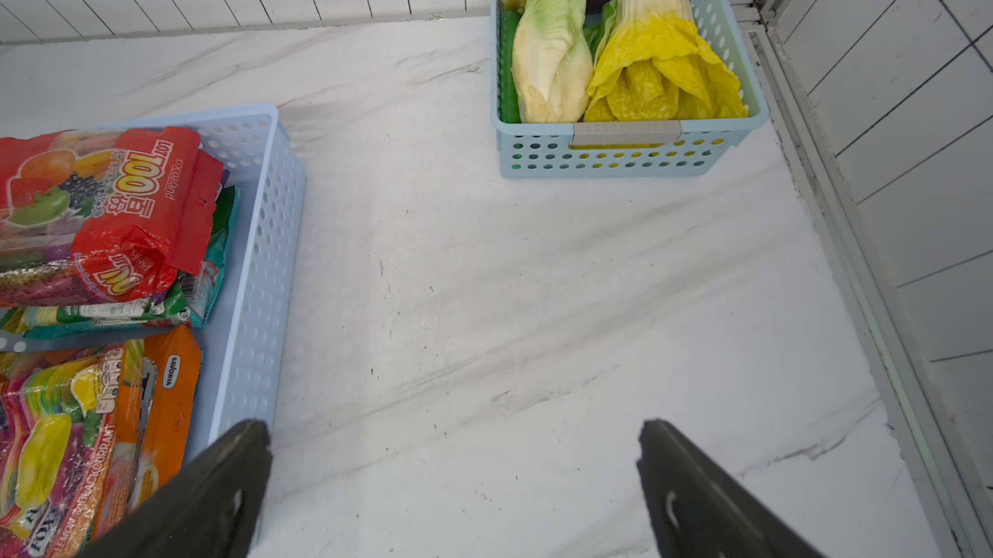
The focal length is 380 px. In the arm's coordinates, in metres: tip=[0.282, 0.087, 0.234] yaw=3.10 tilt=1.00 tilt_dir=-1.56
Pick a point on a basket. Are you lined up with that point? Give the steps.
Basket: pixel (648, 147)
Where the gripper would land if it went straight down: (481, 456)
Error right in the image ≈ 0.149 m
Error up in the image ≈ 0.210 m
Image right, in the arm's axes = (cos(yaw), sin(yaw)) = (cos(3.10), sin(3.10)) = (-0.999, 0.042)
Image up, in the arm's axes = (-sin(yaw), cos(yaw)) = (-0.042, -0.999)
Move = error right * image right + error up * image up = 0.149 * (-0.999, 0.042) + 0.210 * (-0.042, -0.999) = (-0.158, -0.204) m
New position = tip + move = (0.282, 0.087) + (-0.158, -0.204) = (0.124, -0.117) m
Distance to move = sqrt((-0.158)^2 + (-0.204)^2) = 0.258 m
Lined up (within 0.02 m)? 0.258 >= 0.02, so no
